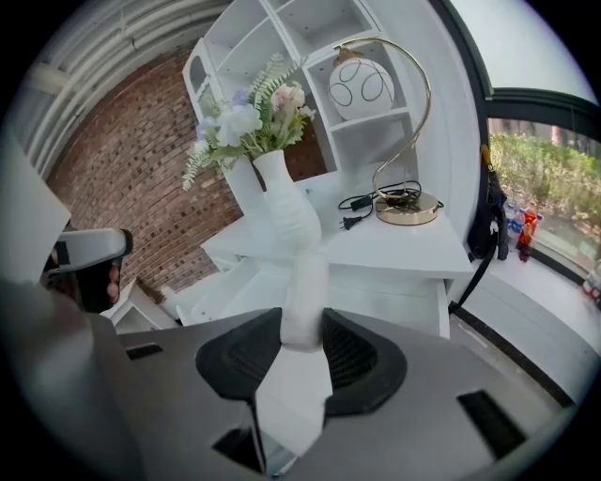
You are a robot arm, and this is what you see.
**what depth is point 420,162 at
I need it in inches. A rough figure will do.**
13

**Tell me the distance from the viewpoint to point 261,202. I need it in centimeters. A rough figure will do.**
104

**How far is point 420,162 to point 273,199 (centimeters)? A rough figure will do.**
45

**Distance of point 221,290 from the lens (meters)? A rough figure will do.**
0.42

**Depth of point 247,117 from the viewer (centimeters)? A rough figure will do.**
15

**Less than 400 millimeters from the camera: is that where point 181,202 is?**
nope

